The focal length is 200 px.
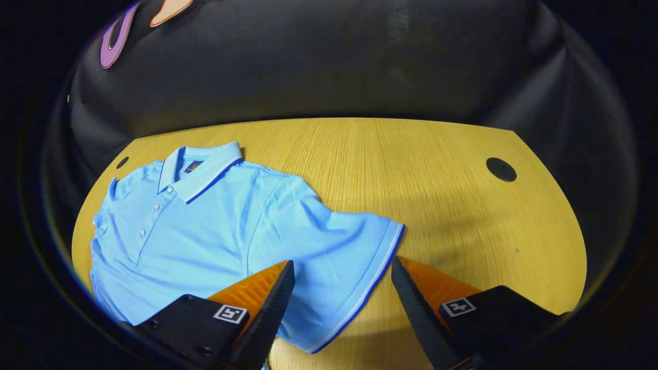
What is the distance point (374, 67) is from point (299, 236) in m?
0.29

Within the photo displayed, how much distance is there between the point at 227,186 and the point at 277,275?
16.2cm

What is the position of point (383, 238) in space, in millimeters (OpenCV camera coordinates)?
(45, 51, 155)

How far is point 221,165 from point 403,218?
24.6 centimetres

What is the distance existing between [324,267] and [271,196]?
0.10 m

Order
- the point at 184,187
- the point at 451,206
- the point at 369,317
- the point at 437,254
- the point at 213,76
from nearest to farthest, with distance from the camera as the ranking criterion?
the point at 369,317 → the point at 437,254 → the point at 451,206 → the point at 184,187 → the point at 213,76

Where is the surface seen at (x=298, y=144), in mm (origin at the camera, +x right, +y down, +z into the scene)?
(-45, -66, 276)

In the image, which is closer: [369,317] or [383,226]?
[369,317]

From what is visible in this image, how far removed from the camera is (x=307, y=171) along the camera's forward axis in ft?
0.76

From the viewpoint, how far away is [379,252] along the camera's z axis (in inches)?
5.75

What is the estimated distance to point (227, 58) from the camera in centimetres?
23.7

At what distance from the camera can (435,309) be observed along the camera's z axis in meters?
0.07

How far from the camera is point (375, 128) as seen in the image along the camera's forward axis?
0.981ft

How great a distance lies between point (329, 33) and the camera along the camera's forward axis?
209mm

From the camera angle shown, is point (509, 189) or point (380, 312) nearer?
point (380, 312)

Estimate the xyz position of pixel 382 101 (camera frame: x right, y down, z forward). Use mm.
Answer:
(91, -163, 304)

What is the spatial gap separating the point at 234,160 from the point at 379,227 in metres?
0.22

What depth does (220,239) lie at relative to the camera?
169mm

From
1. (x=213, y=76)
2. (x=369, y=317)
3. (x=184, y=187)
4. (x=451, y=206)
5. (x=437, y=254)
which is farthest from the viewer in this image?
(x=213, y=76)

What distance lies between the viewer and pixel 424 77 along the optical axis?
0.25m

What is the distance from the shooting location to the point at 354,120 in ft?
1.06

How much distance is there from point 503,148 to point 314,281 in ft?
1.21

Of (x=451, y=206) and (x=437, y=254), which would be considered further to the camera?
(x=451, y=206)
